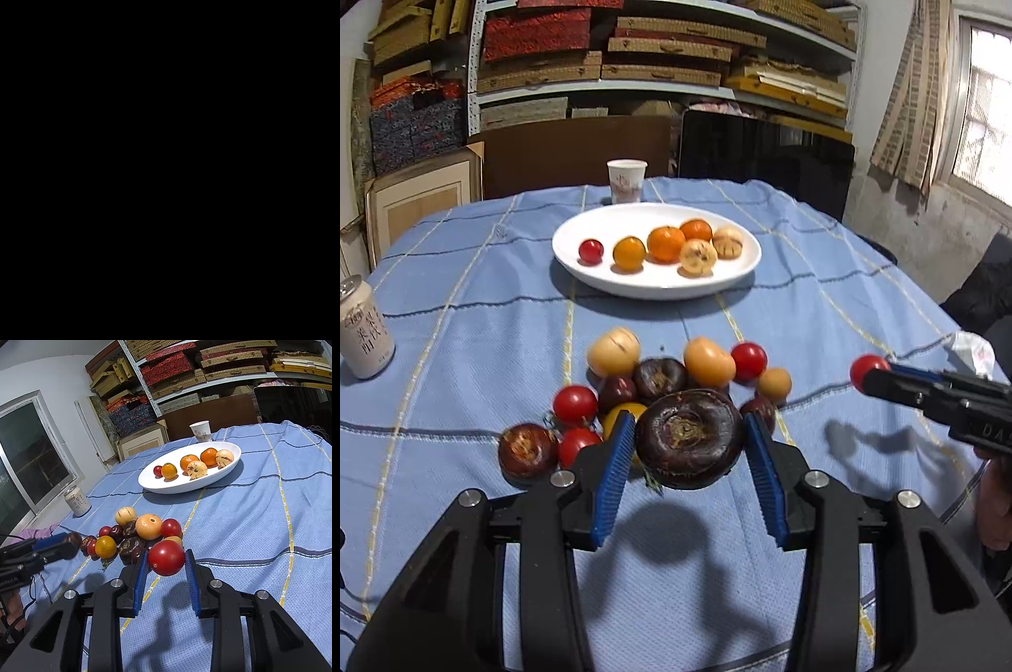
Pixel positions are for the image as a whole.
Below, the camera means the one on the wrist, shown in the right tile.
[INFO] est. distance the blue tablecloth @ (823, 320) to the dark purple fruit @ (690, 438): 26.9 cm.
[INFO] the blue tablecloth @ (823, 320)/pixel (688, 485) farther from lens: The blue tablecloth @ (823, 320).
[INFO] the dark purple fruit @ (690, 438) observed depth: 11.0 cm.
